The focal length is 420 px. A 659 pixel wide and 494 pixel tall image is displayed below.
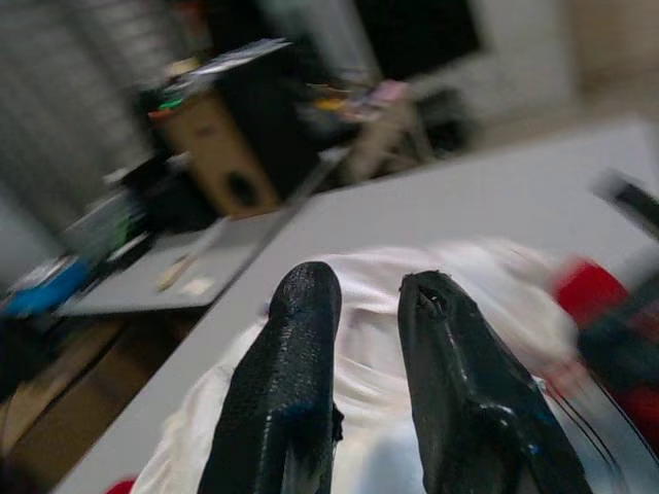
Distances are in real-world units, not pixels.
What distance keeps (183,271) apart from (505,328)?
91.5cm

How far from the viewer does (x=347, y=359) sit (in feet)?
0.988

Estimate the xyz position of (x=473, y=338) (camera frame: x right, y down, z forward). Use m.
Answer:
(0.024, 0.015, 0.070)

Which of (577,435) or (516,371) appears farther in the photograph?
(577,435)

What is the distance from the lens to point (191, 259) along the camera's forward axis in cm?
108.5

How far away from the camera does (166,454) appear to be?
35.4 centimetres

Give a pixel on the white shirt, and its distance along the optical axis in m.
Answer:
(360, 300), 0.323 m

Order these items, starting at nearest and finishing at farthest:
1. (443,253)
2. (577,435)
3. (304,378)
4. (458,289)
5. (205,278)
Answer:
(304,378) → (458,289) → (577,435) → (443,253) → (205,278)

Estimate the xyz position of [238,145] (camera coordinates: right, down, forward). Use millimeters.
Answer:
(-225, -244, 998)

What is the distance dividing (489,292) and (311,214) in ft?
2.275

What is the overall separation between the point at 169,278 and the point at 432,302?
1027 millimetres

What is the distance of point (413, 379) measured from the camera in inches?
3.42

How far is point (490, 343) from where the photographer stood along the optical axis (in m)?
0.070

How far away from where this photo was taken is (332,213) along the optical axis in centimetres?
90.6

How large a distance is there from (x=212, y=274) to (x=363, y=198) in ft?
1.253

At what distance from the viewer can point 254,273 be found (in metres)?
0.852

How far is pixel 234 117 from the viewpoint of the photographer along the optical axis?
0.968m

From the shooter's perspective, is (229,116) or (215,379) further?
(229,116)
